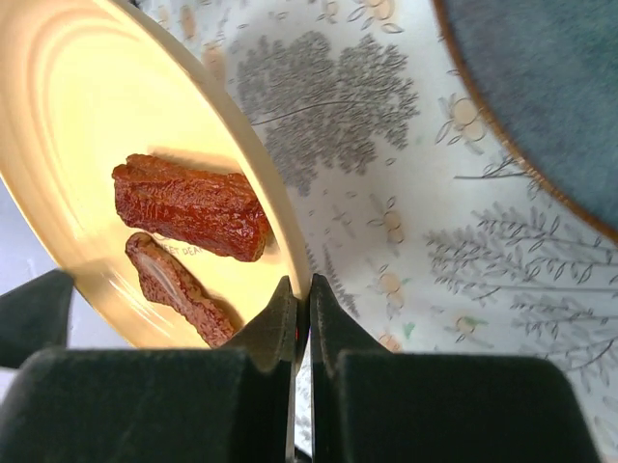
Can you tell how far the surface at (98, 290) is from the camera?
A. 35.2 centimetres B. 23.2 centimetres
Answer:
B
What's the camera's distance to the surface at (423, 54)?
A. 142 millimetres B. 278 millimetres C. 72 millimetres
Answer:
A
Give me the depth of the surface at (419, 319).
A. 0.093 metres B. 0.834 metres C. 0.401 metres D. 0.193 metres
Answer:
D
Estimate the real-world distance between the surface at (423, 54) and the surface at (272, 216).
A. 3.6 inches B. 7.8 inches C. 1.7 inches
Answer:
A
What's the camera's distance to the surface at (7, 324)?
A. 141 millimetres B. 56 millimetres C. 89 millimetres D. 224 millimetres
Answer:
D
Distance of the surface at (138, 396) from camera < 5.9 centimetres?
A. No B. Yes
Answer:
B
